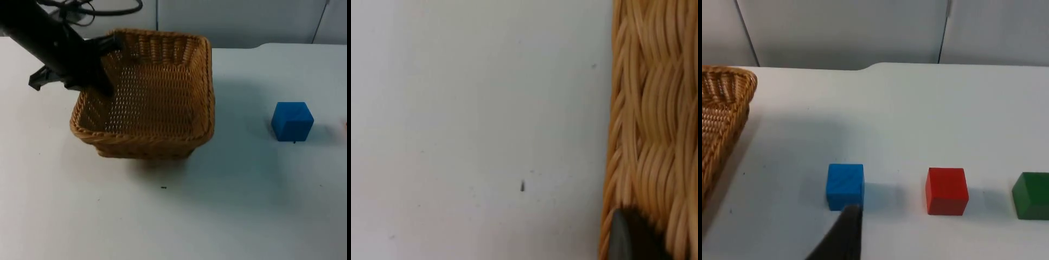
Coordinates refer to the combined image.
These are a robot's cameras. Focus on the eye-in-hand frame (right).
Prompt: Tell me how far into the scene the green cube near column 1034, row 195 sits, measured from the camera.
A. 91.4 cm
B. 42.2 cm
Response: B

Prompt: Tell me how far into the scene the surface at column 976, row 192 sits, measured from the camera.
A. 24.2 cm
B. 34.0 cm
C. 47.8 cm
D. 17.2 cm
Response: C

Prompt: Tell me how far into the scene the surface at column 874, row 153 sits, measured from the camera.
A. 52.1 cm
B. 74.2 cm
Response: A

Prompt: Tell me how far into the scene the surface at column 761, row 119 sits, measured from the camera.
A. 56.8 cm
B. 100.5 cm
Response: A

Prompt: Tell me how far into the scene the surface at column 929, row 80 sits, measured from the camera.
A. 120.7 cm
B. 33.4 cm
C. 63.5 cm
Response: C

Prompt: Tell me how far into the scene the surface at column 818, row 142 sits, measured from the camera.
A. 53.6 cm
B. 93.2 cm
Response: A

